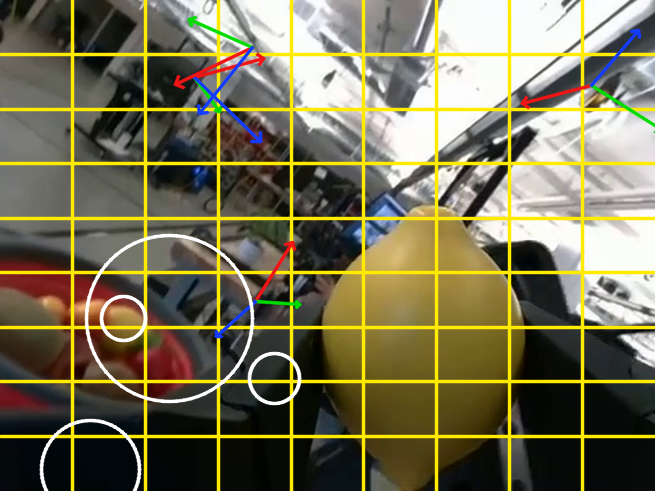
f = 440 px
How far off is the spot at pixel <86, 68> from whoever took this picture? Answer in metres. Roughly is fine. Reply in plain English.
I'd estimate 5.6 metres.
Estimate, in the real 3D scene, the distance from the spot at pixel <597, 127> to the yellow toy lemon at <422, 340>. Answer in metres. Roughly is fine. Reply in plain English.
Around 3.6 metres.
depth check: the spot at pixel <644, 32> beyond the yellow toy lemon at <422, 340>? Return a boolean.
true
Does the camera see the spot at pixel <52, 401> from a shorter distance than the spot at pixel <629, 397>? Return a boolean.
false
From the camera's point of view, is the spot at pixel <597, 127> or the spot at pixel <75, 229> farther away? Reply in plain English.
I'd go with the spot at pixel <75, 229>.
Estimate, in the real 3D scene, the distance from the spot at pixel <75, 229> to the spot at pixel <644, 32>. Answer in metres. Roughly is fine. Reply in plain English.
Around 3.6 metres, point to point.
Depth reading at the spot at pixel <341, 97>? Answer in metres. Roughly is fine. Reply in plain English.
It's roughly 5.6 metres from the lens.
